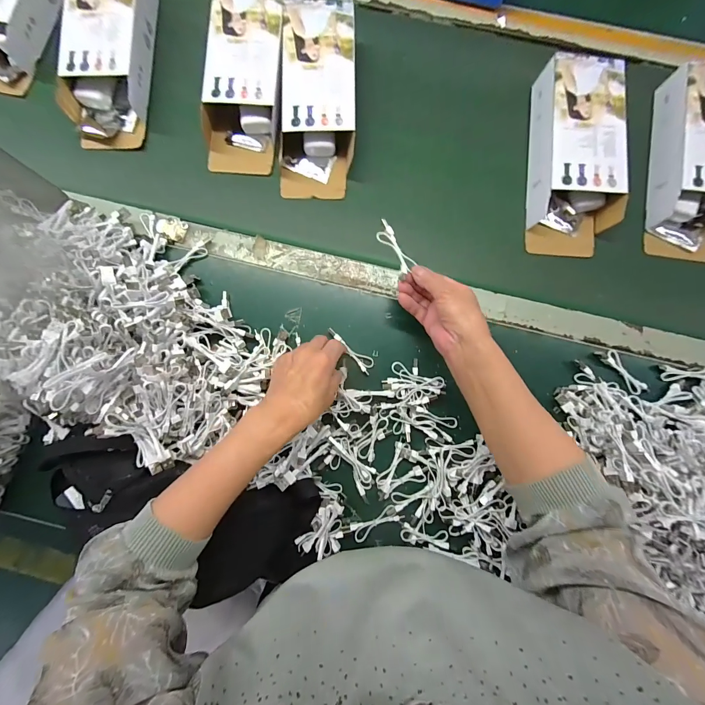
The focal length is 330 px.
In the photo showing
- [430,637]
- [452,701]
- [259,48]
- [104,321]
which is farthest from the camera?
[259,48]

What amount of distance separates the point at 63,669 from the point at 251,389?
0.27m

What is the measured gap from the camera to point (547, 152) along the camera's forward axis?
1.426 feet

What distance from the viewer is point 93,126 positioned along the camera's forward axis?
0.47 metres

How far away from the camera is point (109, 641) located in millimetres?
219

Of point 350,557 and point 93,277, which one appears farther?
point 93,277

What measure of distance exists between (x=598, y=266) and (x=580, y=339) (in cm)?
15.7

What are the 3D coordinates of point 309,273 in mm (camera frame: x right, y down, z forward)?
(-61, -111, 460)

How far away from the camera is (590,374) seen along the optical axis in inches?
16.65

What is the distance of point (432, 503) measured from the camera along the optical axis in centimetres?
40.8

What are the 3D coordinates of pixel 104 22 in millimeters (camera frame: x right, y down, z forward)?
(-333, -443, 438)

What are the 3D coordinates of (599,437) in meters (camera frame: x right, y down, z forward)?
(0.296, 0.101, 0.390)

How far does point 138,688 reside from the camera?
0.19 m

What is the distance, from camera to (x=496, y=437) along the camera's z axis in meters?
0.34

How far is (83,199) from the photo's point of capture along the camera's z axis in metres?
0.47

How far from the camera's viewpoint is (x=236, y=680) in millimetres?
217

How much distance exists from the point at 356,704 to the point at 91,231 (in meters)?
0.53

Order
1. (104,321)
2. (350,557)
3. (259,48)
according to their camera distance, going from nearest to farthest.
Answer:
(350,557)
(104,321)
(259,48)

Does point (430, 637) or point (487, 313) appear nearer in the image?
point (430, 637)

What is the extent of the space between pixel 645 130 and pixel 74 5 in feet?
2.71

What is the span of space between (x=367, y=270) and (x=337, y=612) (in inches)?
15.07

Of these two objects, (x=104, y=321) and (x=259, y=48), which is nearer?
(x=104, y=321)

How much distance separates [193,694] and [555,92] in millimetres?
691
